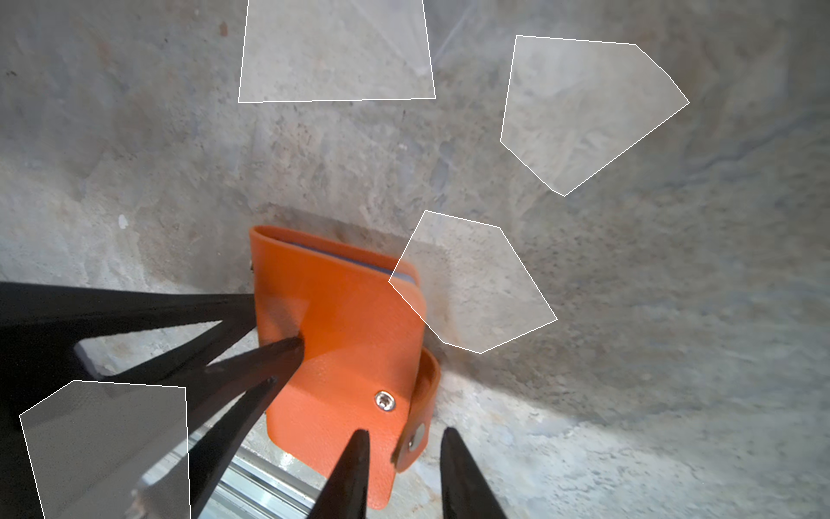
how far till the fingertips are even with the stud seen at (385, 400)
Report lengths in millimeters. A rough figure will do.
18
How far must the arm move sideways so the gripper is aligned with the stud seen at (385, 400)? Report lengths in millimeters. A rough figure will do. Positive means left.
4
